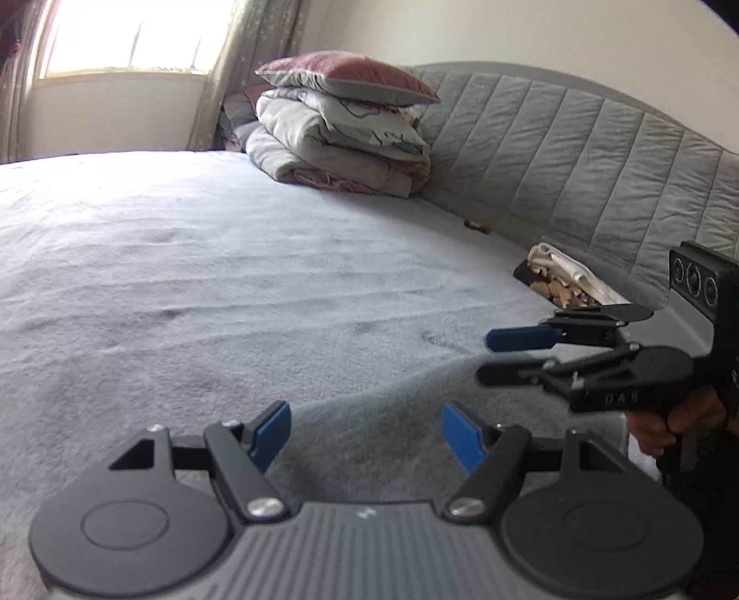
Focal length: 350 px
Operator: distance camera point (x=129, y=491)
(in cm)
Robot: The camera is 5.3 centimetres from point (x=129, y=491).
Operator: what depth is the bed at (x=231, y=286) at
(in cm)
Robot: Somewhere near 35.5 centimetres.
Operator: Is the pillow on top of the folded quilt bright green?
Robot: No, the pillow on top of the folded quilt is pink with a pale underside.
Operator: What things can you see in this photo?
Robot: There is a bed with a grey cover, a folded quilt with a pillow on it, a padded headboard, a window with curtains, a small brown and white item, and a second gripper held by a hand.
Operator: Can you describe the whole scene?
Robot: The camera looks across a wide bed with a soft, slightly wrinkled grey cover, towards a bright window with curtains. A folded quilt topped with a pillow sits near the padded headboard. On the right, a hand holds a black gripper with blue on its fingertip.
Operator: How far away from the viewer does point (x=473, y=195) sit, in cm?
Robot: About 107.5 centimetres from the camera.
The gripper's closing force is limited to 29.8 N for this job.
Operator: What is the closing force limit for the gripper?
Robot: The closing force limit is 29.8 N.
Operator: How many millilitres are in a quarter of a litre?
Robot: 250 millilitres
